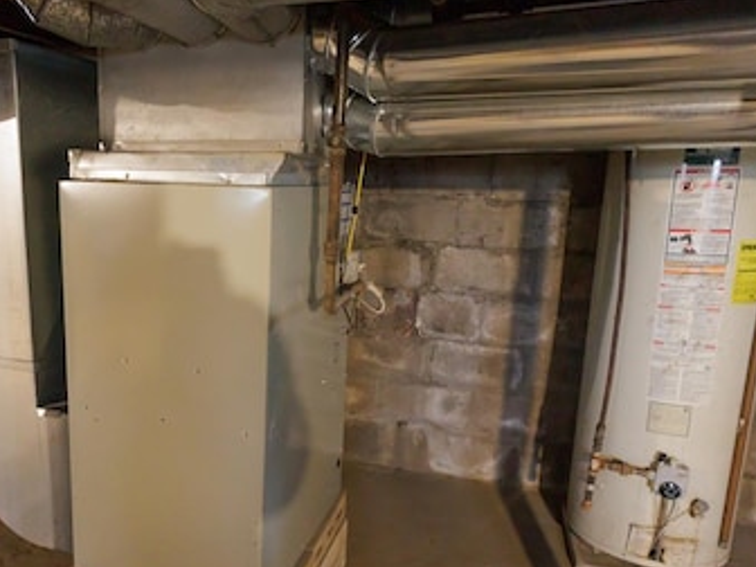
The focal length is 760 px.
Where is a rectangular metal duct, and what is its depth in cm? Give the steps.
Position in the image: (12, 266)
Edge pixels: (3, 41), (25, 536)
Size in pixels = sqrt((25 - 3)^2 + (536 - 41)^2) = 495 px
Real size ≈ 132.0 cm
Distance from the camera = focal length * real size / size in pixels = 760 * 132.0 / 495 = 202.7 cm
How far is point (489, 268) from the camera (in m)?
2.811
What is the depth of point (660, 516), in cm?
230.9
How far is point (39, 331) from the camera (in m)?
2.057
